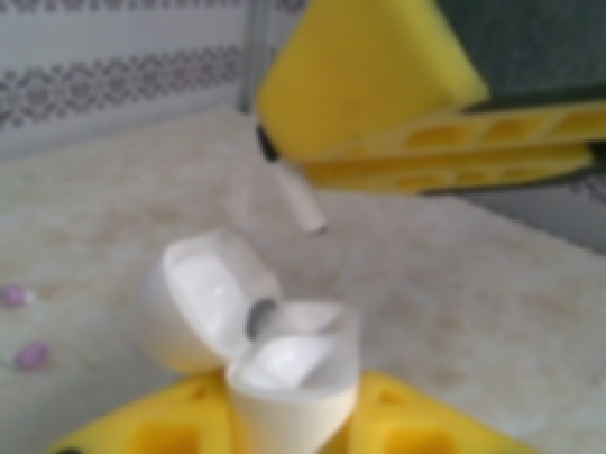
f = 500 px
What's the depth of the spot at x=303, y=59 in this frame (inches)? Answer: Around 3.3 in
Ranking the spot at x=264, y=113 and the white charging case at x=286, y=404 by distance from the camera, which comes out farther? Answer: The spot at x=264, y=113
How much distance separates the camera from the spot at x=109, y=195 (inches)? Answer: Around 22.1 in
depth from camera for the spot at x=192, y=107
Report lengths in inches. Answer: Around 32.9 in
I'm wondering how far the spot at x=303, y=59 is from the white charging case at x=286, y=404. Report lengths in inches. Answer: Around 2.2 in
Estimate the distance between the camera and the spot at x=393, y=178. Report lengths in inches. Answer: Around 4.1 in
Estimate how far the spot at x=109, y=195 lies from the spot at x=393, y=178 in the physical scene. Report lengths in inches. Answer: Around 20.3 in
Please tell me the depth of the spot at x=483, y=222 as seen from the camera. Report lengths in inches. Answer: Around 25.3 in
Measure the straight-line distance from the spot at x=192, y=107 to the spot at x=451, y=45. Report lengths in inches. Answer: Around 32.1 in
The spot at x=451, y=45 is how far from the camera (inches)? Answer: Around 2.6 in
